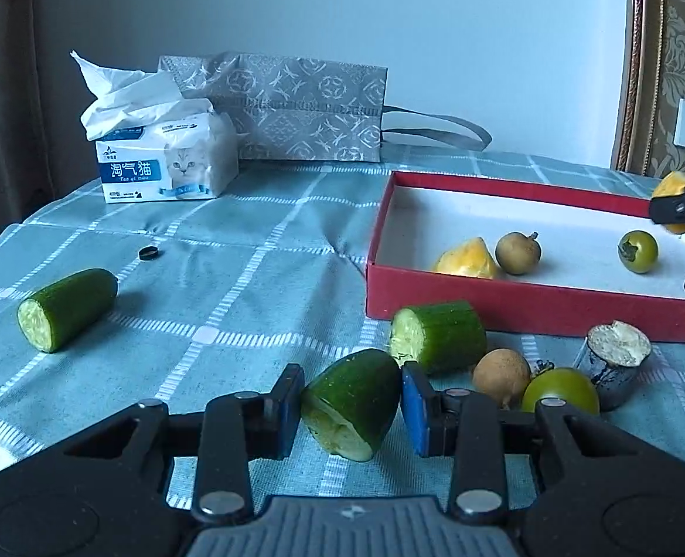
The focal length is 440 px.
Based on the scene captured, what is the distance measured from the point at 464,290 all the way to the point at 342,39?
66.7 centimetres

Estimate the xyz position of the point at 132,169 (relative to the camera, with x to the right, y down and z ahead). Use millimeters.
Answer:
(-212, -109, 397)

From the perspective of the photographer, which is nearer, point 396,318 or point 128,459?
point 128,459

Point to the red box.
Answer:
(561, 314)

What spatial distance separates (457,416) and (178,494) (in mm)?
110

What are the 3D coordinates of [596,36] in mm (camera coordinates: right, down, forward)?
(472, -449, 626)

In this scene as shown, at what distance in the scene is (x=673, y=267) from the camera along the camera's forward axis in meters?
0.303

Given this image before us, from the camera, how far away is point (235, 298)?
26.8cm

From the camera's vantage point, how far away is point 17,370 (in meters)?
0.195

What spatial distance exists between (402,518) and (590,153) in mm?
866

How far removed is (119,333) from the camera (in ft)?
0.764

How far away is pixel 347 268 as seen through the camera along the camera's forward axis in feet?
0.975

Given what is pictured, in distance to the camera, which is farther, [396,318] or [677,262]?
[677,262]

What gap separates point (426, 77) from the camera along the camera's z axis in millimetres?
730

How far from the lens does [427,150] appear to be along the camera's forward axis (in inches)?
23.36

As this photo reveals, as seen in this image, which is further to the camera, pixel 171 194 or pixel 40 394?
pixel 171 194

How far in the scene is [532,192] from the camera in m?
0.377

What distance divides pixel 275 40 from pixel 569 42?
0.552 m
